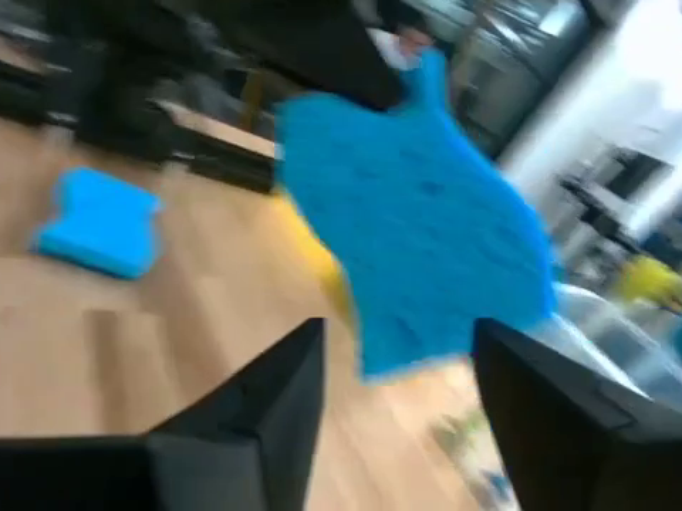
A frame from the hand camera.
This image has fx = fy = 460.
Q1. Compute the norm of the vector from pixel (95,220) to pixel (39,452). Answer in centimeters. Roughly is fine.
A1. That's roughly 34 cm.

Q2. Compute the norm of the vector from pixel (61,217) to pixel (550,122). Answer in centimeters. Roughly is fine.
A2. That's roughly 514 cm.

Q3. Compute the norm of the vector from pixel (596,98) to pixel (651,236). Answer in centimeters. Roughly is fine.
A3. That's roughly 150 cm.

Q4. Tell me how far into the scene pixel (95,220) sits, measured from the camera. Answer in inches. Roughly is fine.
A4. I'd estimate 13 in.

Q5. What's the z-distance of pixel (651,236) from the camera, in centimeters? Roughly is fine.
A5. Roughly 386 cm.

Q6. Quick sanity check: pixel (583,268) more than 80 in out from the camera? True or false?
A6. True

